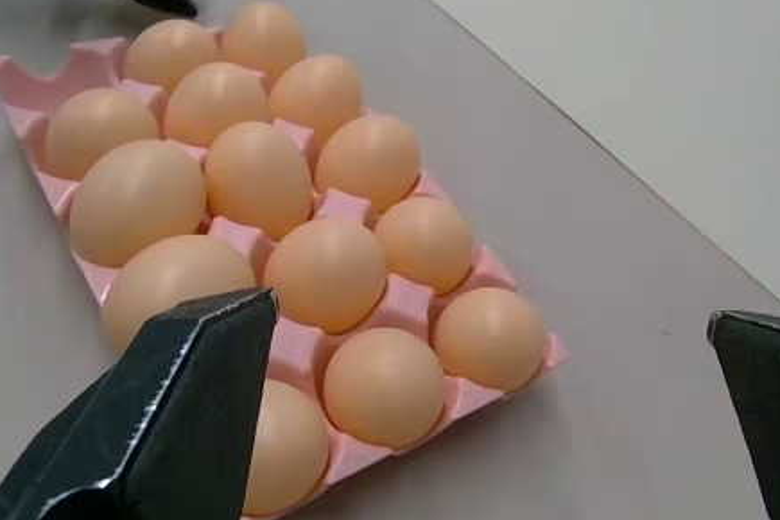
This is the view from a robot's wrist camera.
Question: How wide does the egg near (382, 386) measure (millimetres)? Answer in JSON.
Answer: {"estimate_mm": 37}

